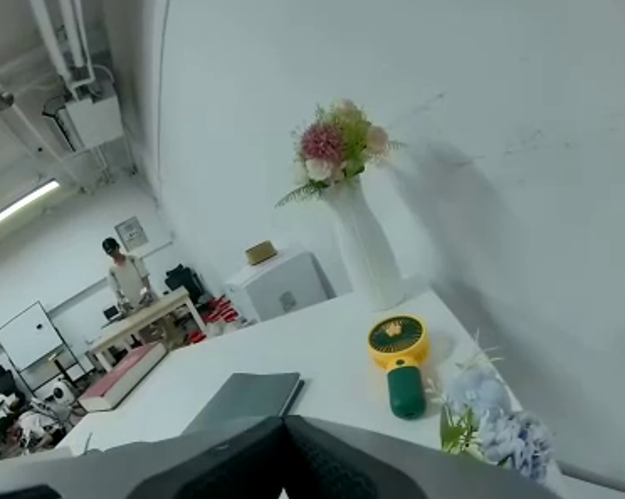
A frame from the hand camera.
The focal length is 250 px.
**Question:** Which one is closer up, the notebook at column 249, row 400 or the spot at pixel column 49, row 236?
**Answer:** notebook at column 249, row 400

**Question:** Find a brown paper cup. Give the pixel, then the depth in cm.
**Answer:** No brown paper cup in view.

